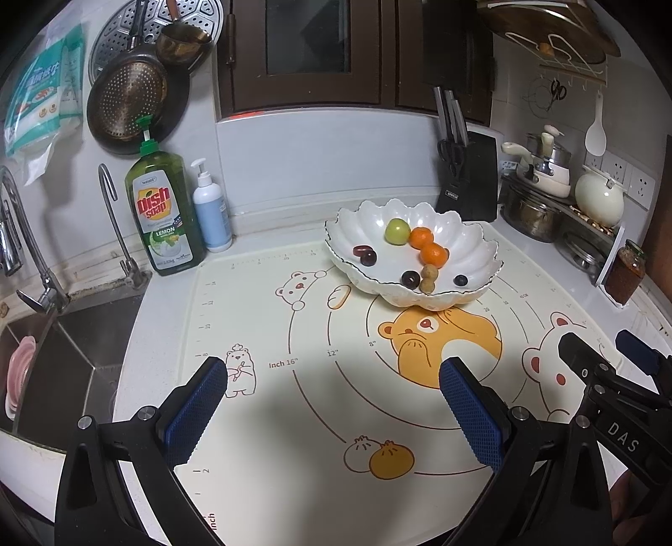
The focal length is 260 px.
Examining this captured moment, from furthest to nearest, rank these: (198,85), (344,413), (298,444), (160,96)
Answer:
1. (198,85)
2. (160,96)
3. (344,413)
4. (298,444)

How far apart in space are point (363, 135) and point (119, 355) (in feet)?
2.034

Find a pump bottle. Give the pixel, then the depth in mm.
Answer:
(211,210), 421 mm

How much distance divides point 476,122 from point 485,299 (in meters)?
0.601

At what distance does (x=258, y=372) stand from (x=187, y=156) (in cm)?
42.4

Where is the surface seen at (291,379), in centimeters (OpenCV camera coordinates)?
(-4.6, 10.4, 27.0)

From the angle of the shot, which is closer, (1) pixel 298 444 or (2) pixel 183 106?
(1) pixel 298 444

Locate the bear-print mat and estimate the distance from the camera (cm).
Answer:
[294,421], 23.2 cm

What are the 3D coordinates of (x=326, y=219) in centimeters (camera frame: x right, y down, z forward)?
(-1.4, -14.9, 57.1)

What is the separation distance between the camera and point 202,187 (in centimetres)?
40.3

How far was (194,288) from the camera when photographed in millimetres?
395

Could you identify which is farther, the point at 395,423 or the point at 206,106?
the point at 206,106

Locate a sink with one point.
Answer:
(63, 348)

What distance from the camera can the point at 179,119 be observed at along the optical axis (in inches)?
13.69

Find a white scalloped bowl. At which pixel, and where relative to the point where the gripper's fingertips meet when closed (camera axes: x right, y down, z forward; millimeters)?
[474, 242], offset (254, -111, 280)

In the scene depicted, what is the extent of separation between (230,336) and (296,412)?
13.9 centimetres

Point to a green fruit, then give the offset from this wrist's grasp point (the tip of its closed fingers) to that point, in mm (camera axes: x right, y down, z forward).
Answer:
[398, 231], offset (118, -132, 318)

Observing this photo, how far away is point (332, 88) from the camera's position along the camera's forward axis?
457 millimetres

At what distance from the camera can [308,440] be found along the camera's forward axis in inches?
8.48

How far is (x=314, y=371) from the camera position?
279 millimetres

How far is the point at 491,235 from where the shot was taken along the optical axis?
1.758ft

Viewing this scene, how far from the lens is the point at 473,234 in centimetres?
41.4
